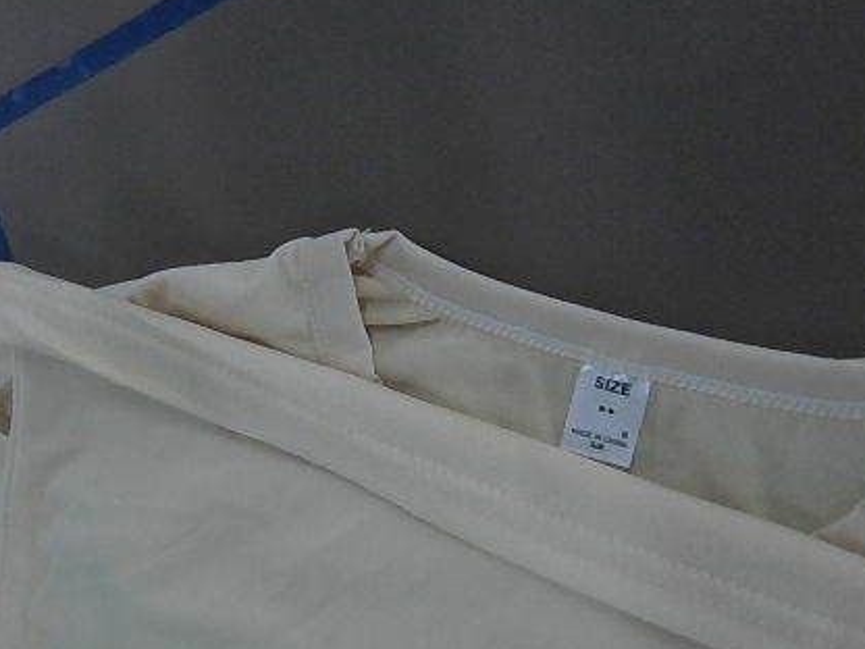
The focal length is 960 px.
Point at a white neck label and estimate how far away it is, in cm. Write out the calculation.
Location: (606, 417)
Opposite edges: (594, 458), (617, 373)
Span in pixels = √((617 − 594)² + (458 − 373)²) = 88 px
Real span ≈ 2.5 cm
Depth = focal length × real span / span in pixels = 960 × 2.5 / 88 = 27.3 cm
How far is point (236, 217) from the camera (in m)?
0.31
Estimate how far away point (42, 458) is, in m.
0.35
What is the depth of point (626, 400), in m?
0.27
